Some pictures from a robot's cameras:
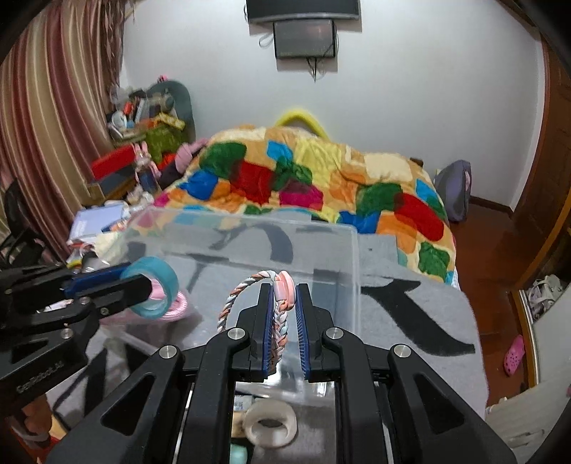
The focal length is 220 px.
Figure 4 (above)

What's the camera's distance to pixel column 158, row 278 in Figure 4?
11.8 centimeters
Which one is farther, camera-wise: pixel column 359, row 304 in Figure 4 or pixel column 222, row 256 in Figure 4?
Pixel column 222, row 256 in Figure 4
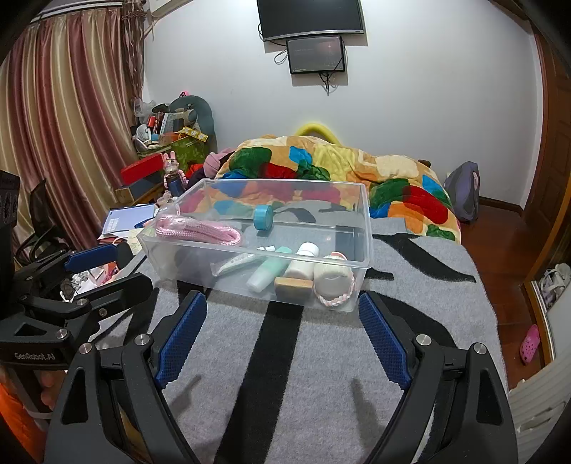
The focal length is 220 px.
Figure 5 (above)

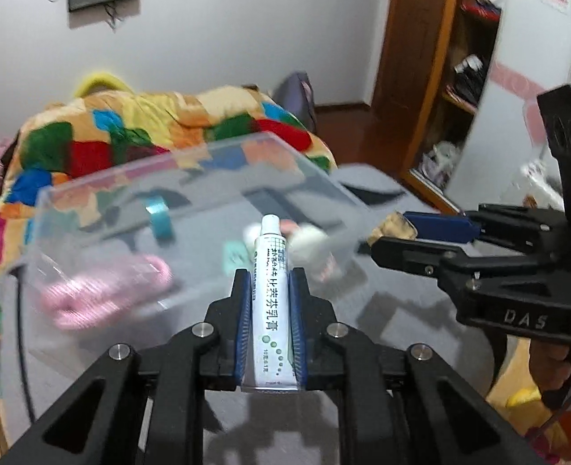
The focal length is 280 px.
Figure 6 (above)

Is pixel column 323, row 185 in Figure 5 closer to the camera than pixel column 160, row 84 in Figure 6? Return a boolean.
True
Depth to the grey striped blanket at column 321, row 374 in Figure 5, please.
15.9 centimeters
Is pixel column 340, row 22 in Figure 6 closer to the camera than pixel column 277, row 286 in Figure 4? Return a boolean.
False
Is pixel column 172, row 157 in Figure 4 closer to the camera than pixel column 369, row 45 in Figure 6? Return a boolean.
True
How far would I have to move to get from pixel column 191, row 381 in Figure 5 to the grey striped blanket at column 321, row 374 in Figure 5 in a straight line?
11.7 centimeters
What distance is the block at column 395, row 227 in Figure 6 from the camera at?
16.6 centimeters
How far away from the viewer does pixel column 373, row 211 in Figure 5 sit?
64.8 centimeters
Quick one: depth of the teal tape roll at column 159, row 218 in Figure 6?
23.6 centimeters
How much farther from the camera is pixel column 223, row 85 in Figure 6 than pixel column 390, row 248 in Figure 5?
130.3 centimeters
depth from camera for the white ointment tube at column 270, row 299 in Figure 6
11.1 centimeters
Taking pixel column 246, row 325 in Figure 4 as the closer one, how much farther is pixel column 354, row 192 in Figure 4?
59.2 centimeters
